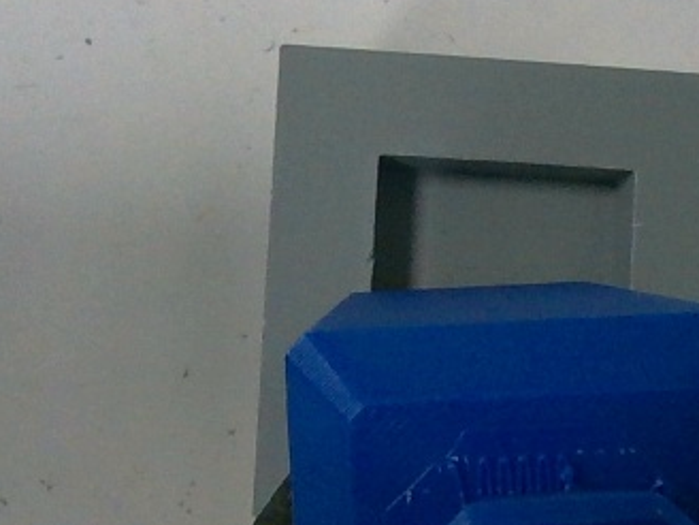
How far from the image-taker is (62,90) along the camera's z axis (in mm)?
246

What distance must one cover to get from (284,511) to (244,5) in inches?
7.48

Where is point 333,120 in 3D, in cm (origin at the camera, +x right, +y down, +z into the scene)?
(-0.3, -2.7, 16.7)

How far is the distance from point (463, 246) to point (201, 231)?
3.62 inches

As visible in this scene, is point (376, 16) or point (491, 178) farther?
point (376, 16)

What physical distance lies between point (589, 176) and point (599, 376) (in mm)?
106

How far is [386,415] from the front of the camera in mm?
73

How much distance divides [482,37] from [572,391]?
18.9cm

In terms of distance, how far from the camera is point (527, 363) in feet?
0.244

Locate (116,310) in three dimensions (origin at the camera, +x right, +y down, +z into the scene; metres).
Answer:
(-0.065, 0.014, 0.242)

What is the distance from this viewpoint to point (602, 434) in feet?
0.237

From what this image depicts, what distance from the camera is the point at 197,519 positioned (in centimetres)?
23.9

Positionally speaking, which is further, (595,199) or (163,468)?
(163,468)

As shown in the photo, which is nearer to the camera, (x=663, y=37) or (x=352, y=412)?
(x=352, y=412)

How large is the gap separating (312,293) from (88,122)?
113 millimetres

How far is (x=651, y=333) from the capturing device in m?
0.075

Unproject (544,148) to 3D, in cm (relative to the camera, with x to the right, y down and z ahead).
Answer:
(3.8, -2.2, 16.4)

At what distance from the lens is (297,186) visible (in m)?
0.166

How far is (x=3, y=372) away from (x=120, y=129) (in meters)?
0.075

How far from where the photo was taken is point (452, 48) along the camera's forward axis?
9.63 inches

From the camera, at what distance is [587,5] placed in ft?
0.802

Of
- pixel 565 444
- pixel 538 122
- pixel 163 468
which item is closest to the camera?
pixel 565 444

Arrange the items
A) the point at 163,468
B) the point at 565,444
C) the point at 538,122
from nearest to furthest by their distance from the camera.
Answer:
the point at 565,444 < the point at 538,122 < the point at 163,468
